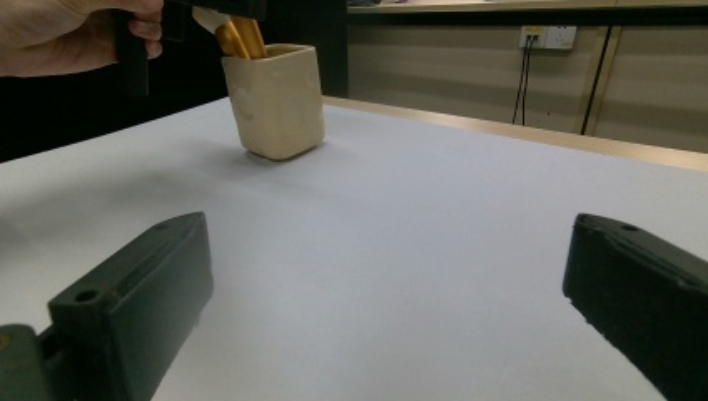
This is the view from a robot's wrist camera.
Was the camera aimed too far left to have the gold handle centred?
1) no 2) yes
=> 1)
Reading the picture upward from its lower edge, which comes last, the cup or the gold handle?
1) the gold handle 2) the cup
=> 1)
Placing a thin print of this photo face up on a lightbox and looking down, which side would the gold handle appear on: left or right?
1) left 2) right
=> 1)
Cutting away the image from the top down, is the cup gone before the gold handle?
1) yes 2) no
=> 2)
